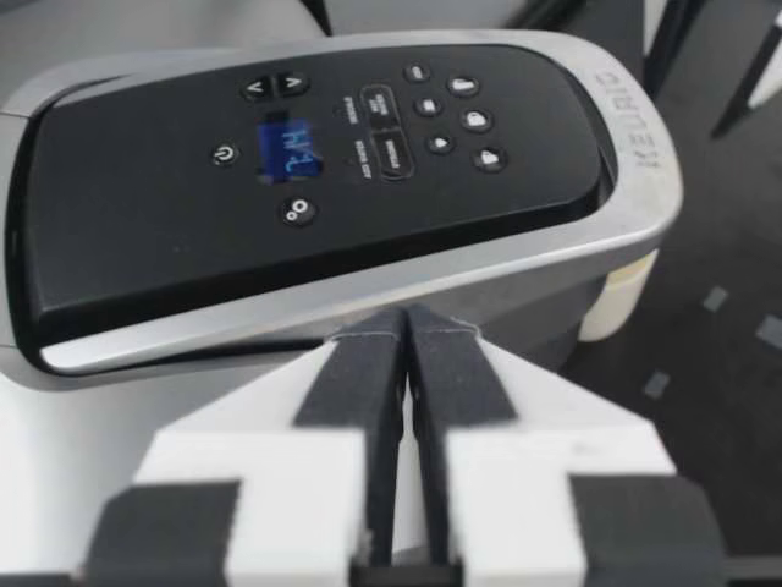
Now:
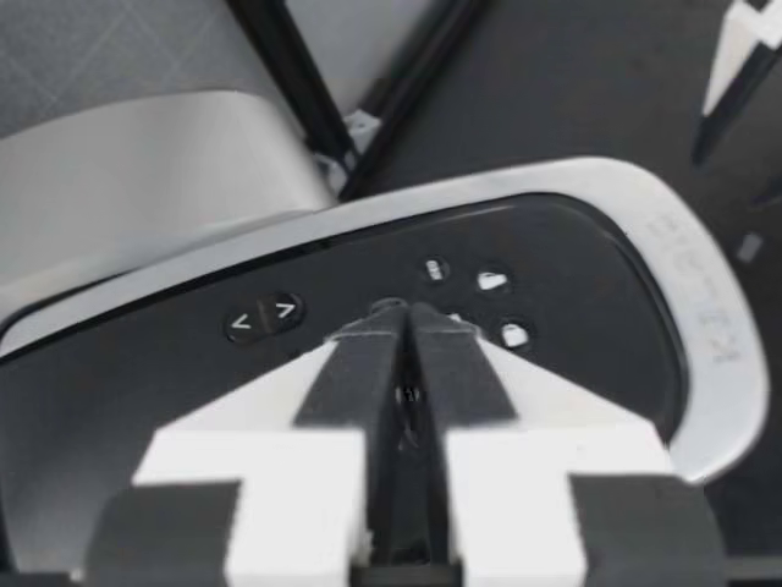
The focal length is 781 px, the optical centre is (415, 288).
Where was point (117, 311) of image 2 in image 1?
[159, 79]
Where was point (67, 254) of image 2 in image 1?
[127, 52]
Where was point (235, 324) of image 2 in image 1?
[250, 87]
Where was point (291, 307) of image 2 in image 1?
[298, 81]
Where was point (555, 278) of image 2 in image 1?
[514, 91]
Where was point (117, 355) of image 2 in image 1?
[153, 103]
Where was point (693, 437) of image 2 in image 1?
[615, 210]
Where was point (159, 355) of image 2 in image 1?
[186, 105]
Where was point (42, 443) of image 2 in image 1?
[76, 154]
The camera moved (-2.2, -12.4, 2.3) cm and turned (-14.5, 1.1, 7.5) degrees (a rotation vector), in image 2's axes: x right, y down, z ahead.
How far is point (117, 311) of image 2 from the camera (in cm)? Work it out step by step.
In image 1: (159, 79)
Lens distortion: small
Corrected for the turn = (159, 79) rotated by (14.5, -1.1, -7.5) degrees = (73, -113)
Disparity in y = -113 - 311 = -424 px
Pixels from centre = -113 - 288 = -401 px
Depth = (focal length × move down - pixels from centre × move ahead) / disparity = (781 × (-12.4) - (-401) × 2.3) / (-424) = (-9684.4 - (-922.3)) / (-424) = -8762.1 / (-424) = 20.7 cm
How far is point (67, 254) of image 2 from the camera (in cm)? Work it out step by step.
In image 1: (127, 52)
Lens distortion: small
Corrected for the turn = (127, 52) rotated by (14.5, -1.1, -7.5) degrees = (30, -141)
Disparity in y = -141 - 254 = -395 px
Pixels from centre = -141 - 288 = -429 px
Depth = (focal length × move down - pixels from centre × move ahead) / disparity = (781 × (-12.4) - (-429) × 2.3) / (-395) = (-9684.4 - (-986.7)) / (-395) = -8697.7 / (-395) = 22.0 cm
